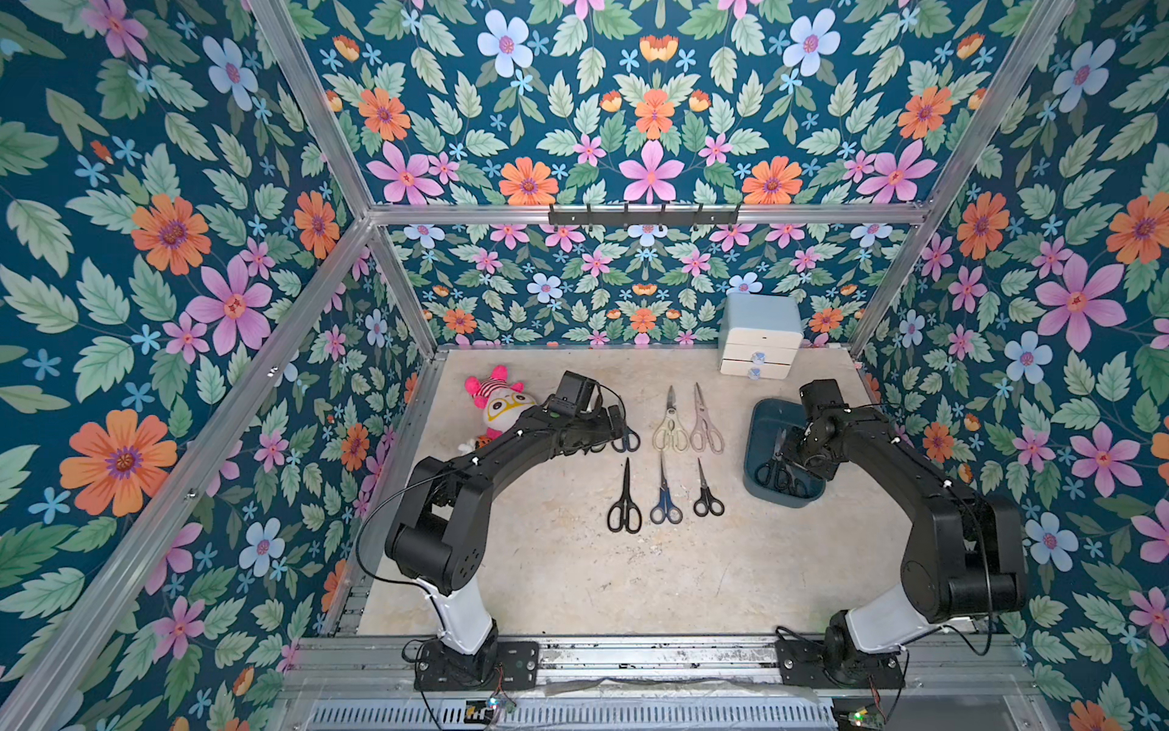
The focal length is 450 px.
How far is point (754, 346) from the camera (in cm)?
109.5
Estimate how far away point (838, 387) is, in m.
0.745
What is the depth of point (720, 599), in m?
0.825
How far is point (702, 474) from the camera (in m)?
0.985
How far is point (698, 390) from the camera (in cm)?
113.1
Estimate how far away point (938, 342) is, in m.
0.957
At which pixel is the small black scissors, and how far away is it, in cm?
(706, 503), 93.7 cm
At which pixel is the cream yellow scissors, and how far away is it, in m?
(671, 432), 1.046 m
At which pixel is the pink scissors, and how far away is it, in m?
(705, 435), 1.052 m
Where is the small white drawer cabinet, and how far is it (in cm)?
(758, 334), 106.0 cm
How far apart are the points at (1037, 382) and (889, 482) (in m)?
0.417
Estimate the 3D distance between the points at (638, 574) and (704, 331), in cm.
66.7
